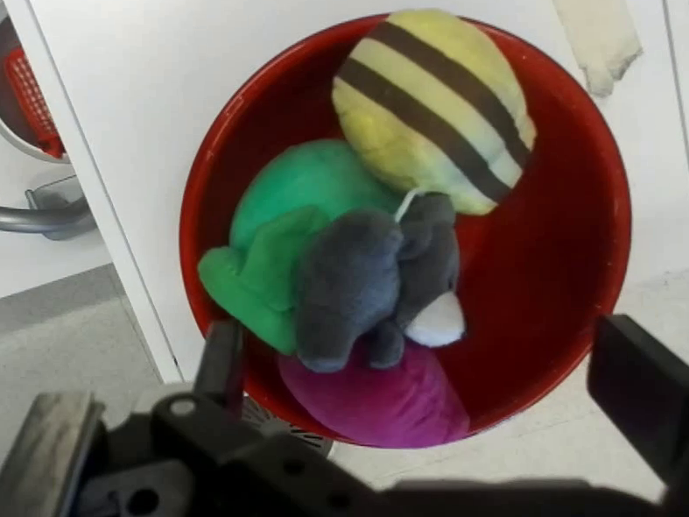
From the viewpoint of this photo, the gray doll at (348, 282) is 18.9 cm away.
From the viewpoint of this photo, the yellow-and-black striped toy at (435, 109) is 17.2 cm away.
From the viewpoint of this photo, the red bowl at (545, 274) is 25.4 cm away.
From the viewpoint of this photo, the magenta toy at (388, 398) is 21.7 cm away.
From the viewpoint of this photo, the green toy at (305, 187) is 22.1 cm away.
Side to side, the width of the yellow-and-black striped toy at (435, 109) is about 4.9 cm.
